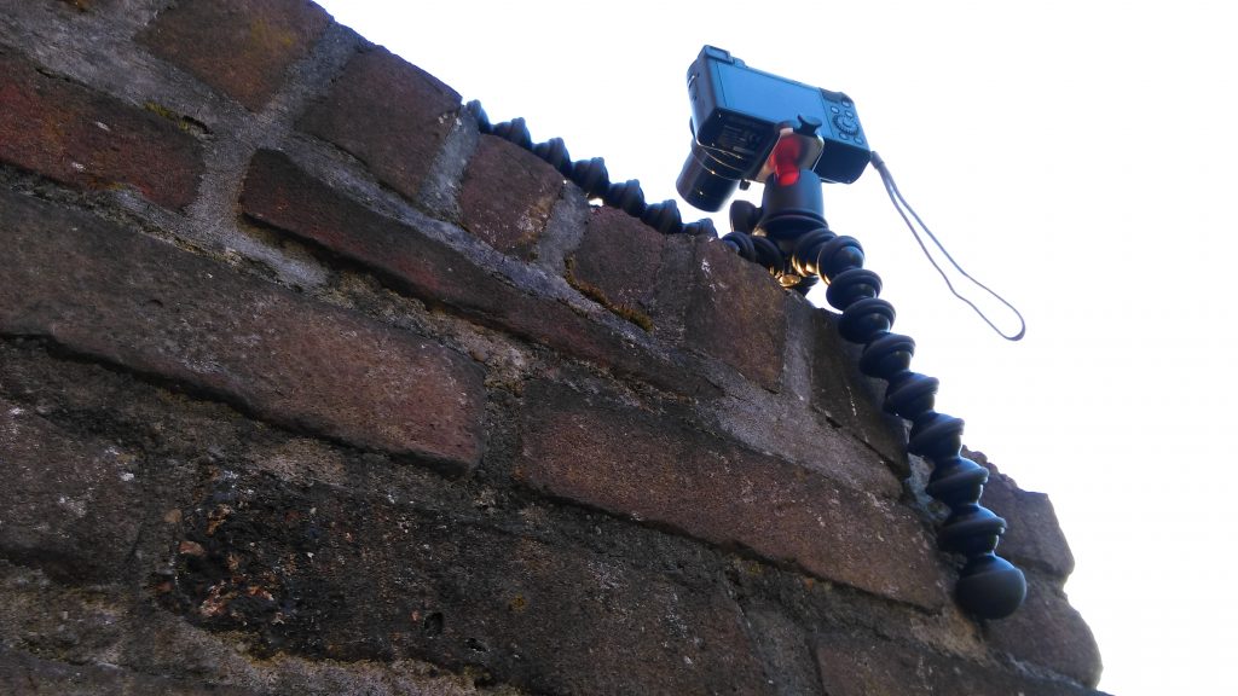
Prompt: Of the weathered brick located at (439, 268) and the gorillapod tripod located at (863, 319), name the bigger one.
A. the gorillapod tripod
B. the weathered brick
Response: A.

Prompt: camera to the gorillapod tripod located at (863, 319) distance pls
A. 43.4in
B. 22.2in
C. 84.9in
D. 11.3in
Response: B.

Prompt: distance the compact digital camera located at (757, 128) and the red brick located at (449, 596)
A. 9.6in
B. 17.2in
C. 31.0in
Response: B.

